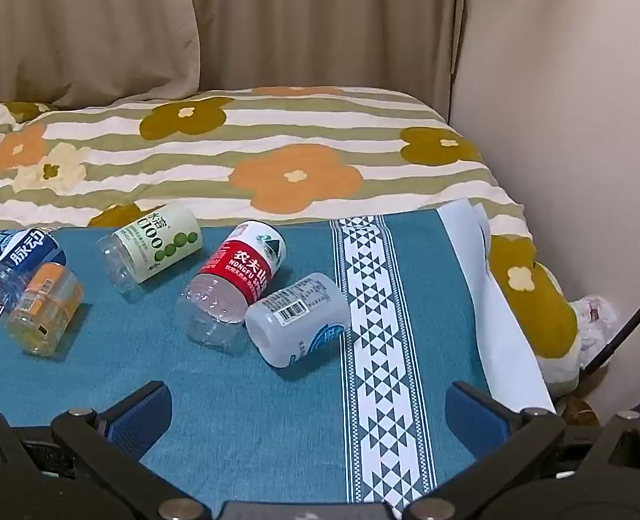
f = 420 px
**What's the z-distance of the spot at [507, 184] from the camera? Tell me briefly.**
Relative to the camera, the spot at [507, 184] sits at a depth of 112.0 centimetres.

**Guess how far the spot at [243, 1] is from the lens. Tell me briefly.**
Along the camera's viewing axis, the spot at [243, 1] is 124.1 centimetres out.

**please estimate depth for the spot at [454, 461]
Tell me briefly.**
From where the picture was taken, the spot at [454, 461] is about 29.8 centimetres away.

**Is the spot at [380, 65] set back farther from the camera than the spot at [67, 329]? Yes or no?**
Yes.

